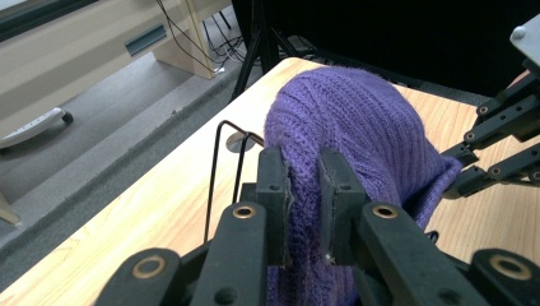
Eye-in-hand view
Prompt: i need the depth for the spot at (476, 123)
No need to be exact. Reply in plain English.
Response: It's 22 cm away.

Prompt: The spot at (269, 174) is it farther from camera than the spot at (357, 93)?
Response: No

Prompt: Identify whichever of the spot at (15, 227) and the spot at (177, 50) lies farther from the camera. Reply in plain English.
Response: The farther one is the spot at (177, 50).

